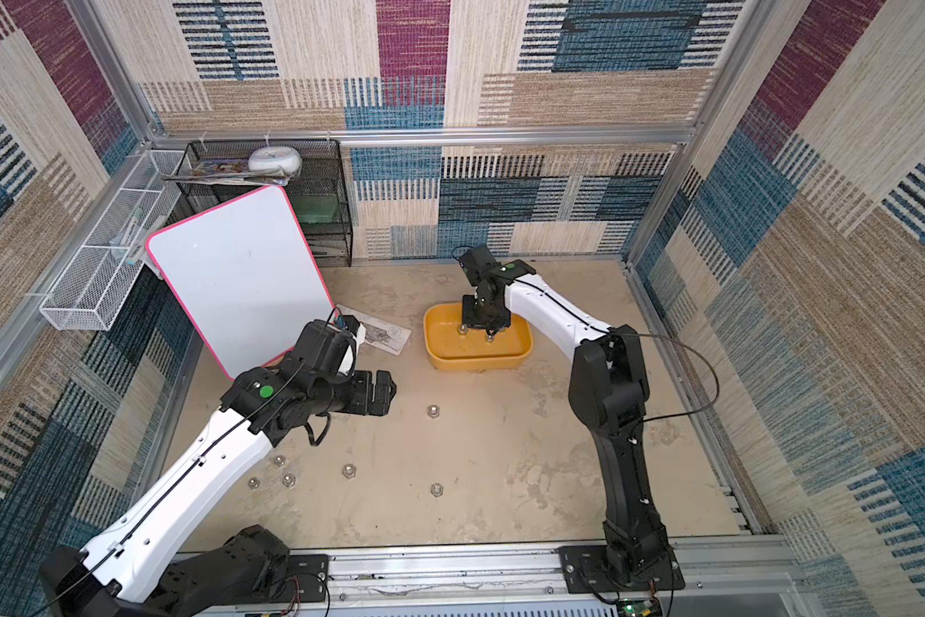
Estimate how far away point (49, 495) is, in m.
0.688
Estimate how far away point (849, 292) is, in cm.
65.1
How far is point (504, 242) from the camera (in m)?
1.235
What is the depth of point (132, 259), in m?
0.755
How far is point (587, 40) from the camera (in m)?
0.826
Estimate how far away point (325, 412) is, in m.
0.603
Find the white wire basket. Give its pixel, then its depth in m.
(86, 294), 0.714 m
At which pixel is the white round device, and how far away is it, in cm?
(262, 158), 91.5 cm
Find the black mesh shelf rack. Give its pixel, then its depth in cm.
(212, 178), 80.7 cm
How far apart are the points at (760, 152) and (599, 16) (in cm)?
38.9
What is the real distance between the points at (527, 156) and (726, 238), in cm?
45.2
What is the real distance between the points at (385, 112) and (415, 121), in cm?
6.8
